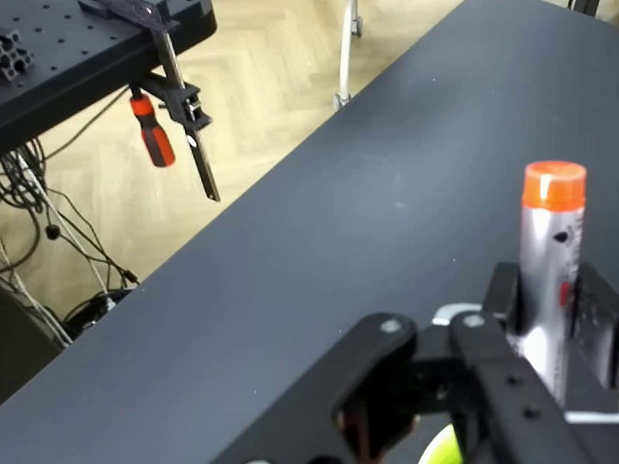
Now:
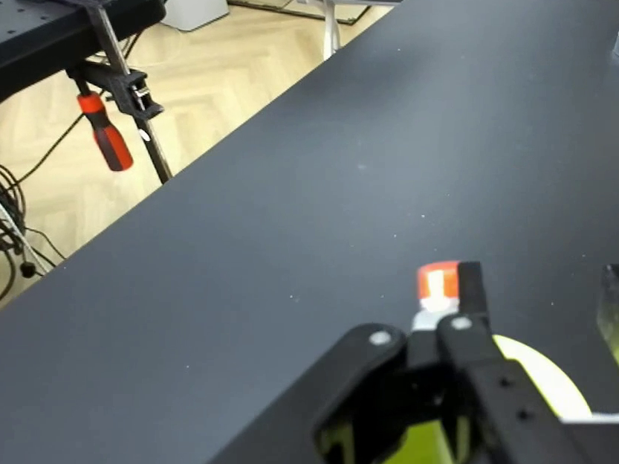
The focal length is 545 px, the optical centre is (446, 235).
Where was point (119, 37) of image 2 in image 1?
[177, 54]
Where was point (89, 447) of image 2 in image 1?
[177, 457]
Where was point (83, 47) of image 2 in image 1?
[145, 64]
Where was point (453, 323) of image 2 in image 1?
on the gripper
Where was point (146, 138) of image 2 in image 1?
[192, 144]
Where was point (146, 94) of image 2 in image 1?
[197, 107]
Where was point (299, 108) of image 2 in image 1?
[341, 139]
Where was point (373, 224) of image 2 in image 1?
[409, 265]
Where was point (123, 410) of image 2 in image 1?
[202, 426]
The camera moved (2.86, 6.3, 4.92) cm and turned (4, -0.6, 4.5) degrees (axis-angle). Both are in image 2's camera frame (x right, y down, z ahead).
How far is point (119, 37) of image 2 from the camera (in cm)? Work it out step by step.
In image 1: (177, 54)
Lens distortion: small
Corrected for the turn = (177, 54) rotated by (-4, 0.6, -4.5) degrees = (178, 117)
Disparity in y = 117 - 37 = 80 px
Pixels from centre = 117 - 235 = -118 px
Depth = (focal length × move down - pixels from centre × move ahead) / disparity = (545 × 6.3 - (-118) × 4.92) / 80 = (3433.5 - (-580.56)) / 80 = 4014.06 / 80 = 50.2 cm
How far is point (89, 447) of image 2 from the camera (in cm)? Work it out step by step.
In image 1: (177, 457)
Lens distortion: small
Corrected for the turn = (177, 457) rotated by (-4, 0.6, -4.5) degrees = (196, 523)
Disparity in x = 196 - 89 = 107 px
Pixels from centre = 196 - 446 = -250 px
Depth = (focal length × move right - pixels from centre × move ahead) / disparity = (545 × 2.86 - (-250) × 4.92) / 107 = (1558.7 - (-1230)) / 107 = 2788.7 / 107 = 26.1 cm
